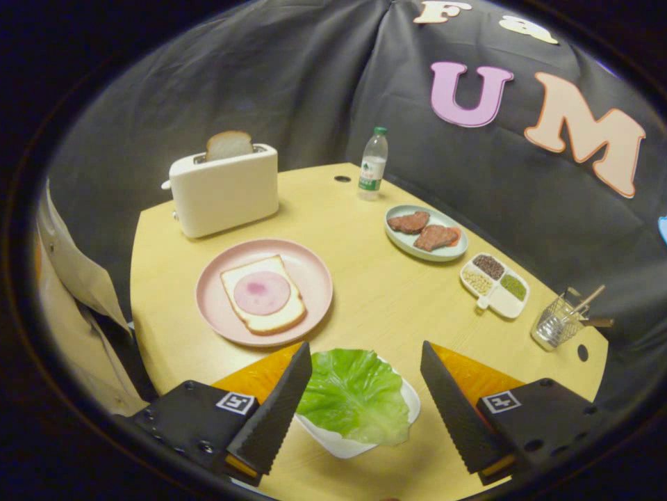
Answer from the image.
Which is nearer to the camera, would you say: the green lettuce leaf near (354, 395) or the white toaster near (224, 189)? green lettuce leaf
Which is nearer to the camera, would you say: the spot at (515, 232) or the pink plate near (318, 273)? pink plate near (318, 273)
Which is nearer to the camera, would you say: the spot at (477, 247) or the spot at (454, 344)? spot at (454, 344)
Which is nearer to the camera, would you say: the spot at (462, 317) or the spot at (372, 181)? spot at (462, 317)
